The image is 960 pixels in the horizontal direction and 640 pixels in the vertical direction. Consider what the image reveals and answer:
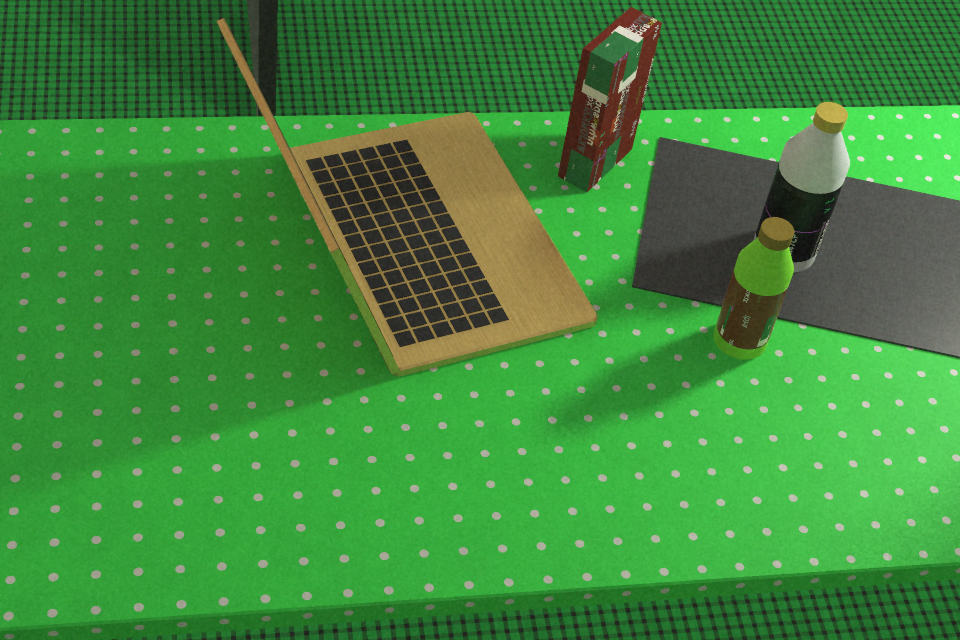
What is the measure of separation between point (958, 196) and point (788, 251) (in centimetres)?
36.5

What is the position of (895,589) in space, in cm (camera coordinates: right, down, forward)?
(61.3, 39.8, 241.1)

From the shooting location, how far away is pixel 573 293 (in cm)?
158.0

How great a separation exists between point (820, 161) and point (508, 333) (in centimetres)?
33.7

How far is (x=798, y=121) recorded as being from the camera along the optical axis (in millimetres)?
1809

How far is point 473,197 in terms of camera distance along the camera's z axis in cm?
165.5

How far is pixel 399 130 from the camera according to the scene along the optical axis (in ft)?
5.61

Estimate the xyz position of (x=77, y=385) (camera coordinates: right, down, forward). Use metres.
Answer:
(-0.358, 0.058, 1.456)

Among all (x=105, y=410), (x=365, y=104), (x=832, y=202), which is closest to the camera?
(x=105, y=410)

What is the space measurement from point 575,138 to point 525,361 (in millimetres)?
262

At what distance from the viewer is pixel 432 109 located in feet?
9.90

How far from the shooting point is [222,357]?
4.905ft

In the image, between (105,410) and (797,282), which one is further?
(797,282)

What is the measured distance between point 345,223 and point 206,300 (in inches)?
6.39

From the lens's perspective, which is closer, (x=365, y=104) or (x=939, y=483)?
(x=939, y=483)

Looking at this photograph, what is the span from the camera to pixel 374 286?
5.107 ft

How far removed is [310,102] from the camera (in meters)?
2.99
